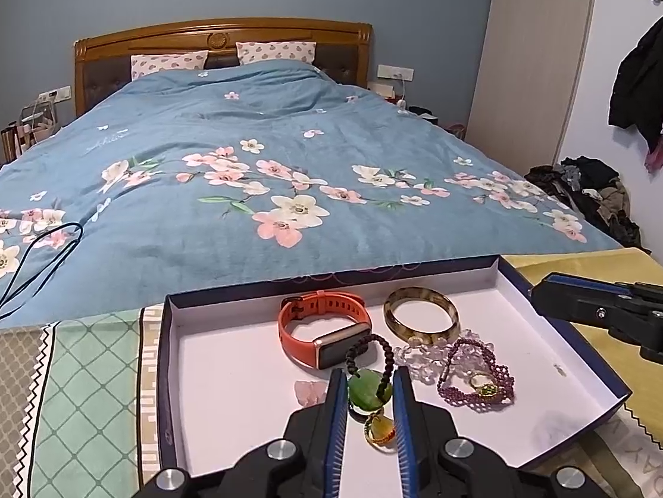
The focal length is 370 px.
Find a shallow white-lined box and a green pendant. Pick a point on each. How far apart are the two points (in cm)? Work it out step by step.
Shallow white-lined box: at (226, 376), depth ≈ 22.4 cm
Green pendant: at (362, 386), depth ≈ 12.4 cm
Offset in the image plane ≈ 9.4 cm
Depth offset = 22.4 - 12.4 = 10.0 cm
Total distance = √(offset in the image plane² + depth offset²) = √(9.4² + 10.0²) = 13.7 cm
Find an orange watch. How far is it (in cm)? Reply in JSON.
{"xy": [328, 349], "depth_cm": 23.1}
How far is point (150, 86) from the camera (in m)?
1.337
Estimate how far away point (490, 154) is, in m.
2.331
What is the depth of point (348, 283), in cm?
28.9
